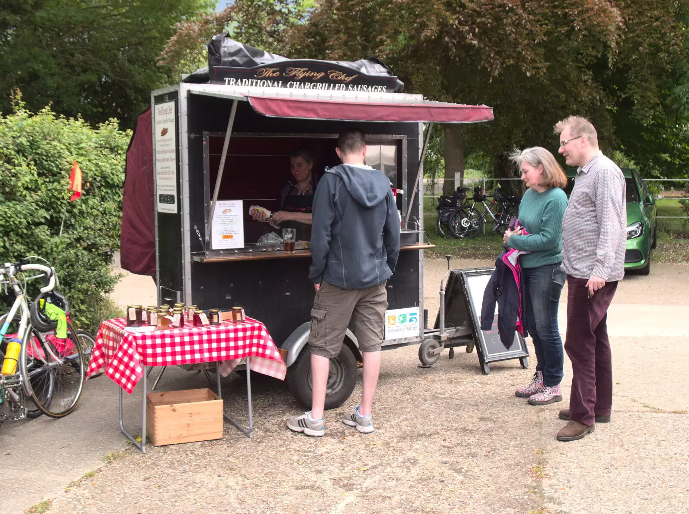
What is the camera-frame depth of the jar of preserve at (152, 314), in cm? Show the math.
Opposite edges: (151, 305), (151, 326)
Real size across the line of sight ≈ 12.7 cm
Size in pixels = 326 − 305 = 21 px
Focal length ≈ 770 px
Depth = focal length × real size ÷ size in pixels = 770 × 12.7 ÷ 21 = 465.7 cm
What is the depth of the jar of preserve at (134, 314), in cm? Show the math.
Opposite edges: (134, 304), (134, 327)
Real size across the line of sight ≈ 13.8 cm
Size in pixels = 327 − 304 = 23 px
Depth = focal length × real size ÷ size in pixels = 770 × 13.8 ÷ 23 = 462.0 cm
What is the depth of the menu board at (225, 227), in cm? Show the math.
Opposite edges: (227, 200), (227, 249)
Real size across the line of sight ≈ 34.0 cm
Size in pixels = 249 − 200 = 49 px
Depth = focal length × real size ÷ size in pixels = 770 × 34.0 ÷ 49 = 534.3 cm
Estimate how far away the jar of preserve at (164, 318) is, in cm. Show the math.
Opposite edges: (163, 305), (163, 329)
Real size across the line of sight ≈ 15.1 cm
Size in pixels = 329 − 305 = 24 px
Depth = focal length × real size ÷ size in pixels = 770 × 15.1 ÷ 24 = 484.5 cm
